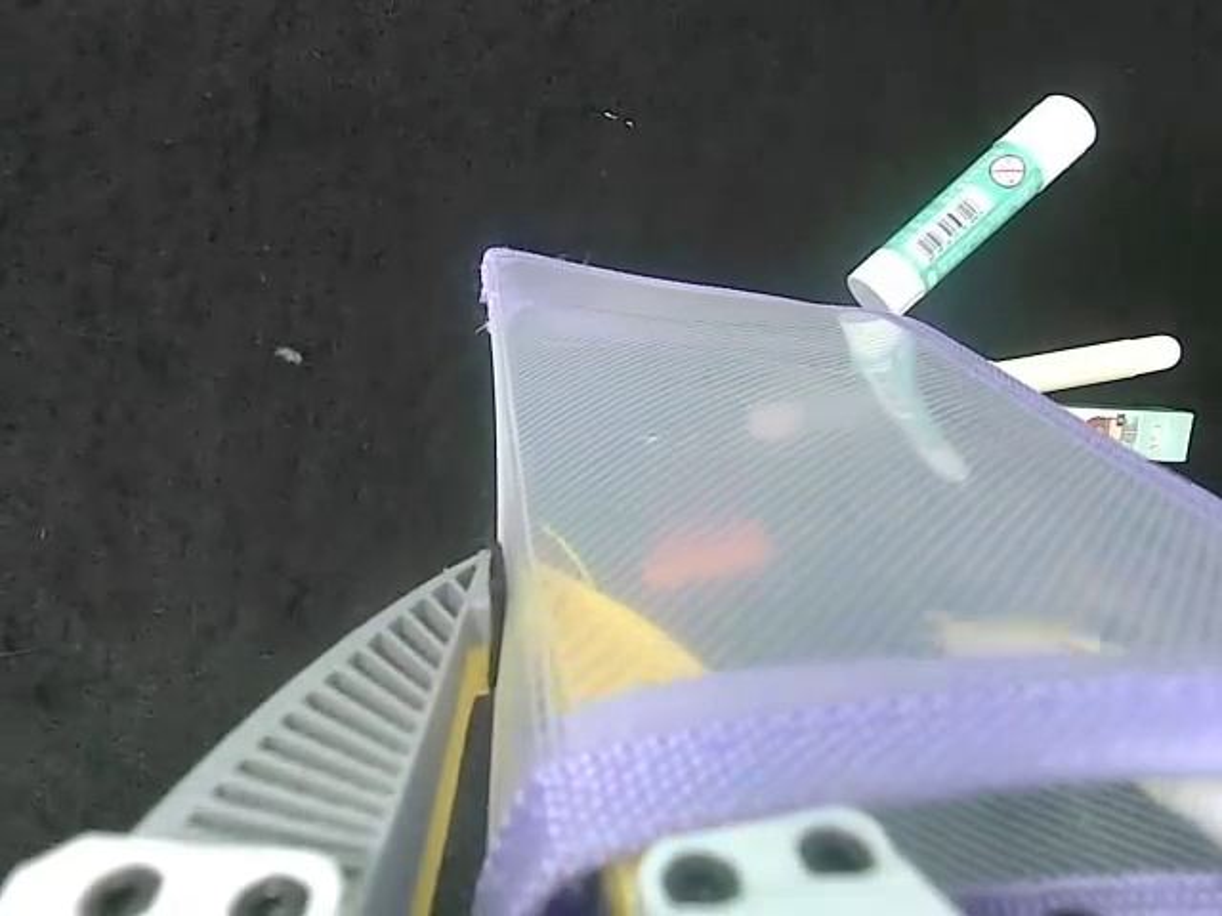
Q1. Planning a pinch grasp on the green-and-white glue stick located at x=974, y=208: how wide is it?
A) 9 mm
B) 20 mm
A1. B

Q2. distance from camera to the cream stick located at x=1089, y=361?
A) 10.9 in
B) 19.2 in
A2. A

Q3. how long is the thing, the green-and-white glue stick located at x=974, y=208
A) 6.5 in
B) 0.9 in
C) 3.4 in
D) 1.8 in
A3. C

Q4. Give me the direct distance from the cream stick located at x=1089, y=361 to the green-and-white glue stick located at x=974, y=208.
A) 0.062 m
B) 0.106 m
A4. A

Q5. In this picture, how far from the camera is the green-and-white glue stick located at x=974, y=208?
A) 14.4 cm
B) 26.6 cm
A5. B

